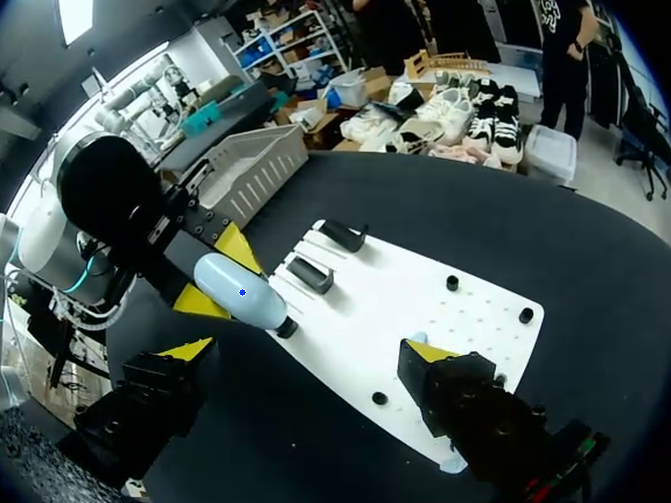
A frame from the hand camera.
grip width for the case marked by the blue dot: 2.3 cm
